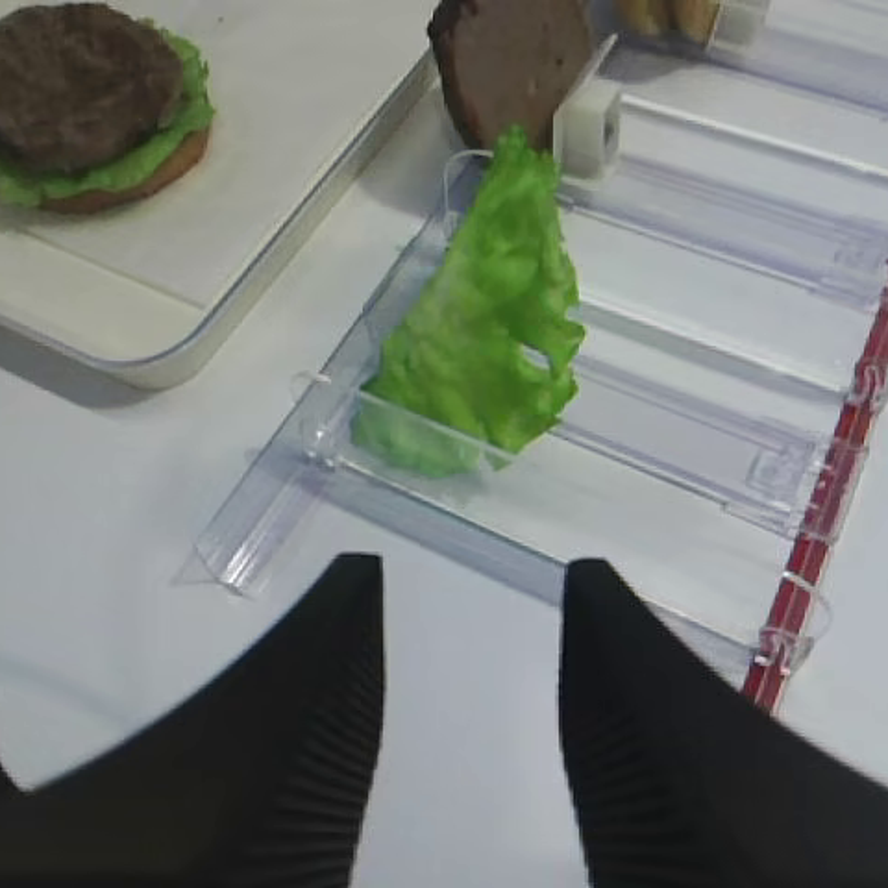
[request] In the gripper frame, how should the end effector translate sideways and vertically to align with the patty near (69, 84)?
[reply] 16.8 cm left and 5.7 cm up
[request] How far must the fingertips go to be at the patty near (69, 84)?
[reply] 34.5 cm
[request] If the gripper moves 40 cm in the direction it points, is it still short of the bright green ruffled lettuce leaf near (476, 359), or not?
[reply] no
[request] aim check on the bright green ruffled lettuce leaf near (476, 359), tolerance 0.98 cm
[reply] no
